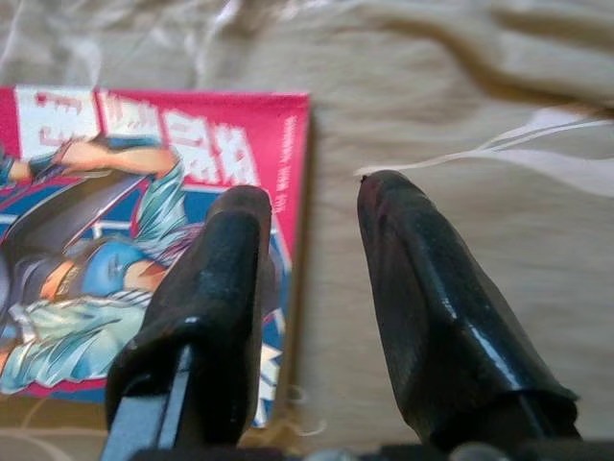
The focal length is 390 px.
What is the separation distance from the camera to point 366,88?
183 millimetres

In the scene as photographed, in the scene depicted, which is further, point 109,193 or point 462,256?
point 109,193

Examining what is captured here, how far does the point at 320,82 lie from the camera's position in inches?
7.29

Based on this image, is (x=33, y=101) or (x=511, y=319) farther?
(x=33, y=101)

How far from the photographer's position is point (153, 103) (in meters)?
0.187

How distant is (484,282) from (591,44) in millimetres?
174

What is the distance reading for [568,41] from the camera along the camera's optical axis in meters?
0.171

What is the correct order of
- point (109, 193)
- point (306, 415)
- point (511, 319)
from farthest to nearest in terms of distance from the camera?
point (109, 193), point (306, 415), point (511, 319)

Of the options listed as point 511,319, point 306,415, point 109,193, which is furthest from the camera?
point 109,193

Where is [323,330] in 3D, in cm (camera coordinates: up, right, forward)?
(-4.3, 0.9, 15.7)

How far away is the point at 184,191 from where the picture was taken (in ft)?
0.572

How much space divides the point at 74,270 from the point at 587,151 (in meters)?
0.231

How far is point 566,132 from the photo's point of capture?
165 mm

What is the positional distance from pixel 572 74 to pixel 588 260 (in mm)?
85

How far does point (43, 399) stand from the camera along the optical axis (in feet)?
0.532

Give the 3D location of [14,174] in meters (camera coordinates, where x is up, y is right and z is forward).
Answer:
(0.025, -0.140, 0.184)

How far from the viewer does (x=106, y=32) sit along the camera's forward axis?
204 millimetres

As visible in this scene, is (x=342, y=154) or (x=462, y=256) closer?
(x=462, y=256)

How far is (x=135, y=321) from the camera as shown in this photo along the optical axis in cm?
16.0

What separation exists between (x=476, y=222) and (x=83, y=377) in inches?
6.96

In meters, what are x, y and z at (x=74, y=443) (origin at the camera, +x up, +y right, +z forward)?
(-0.091, -0.096, 0.159)

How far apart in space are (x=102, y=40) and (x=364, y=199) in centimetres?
18.5

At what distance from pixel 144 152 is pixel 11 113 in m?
0.077
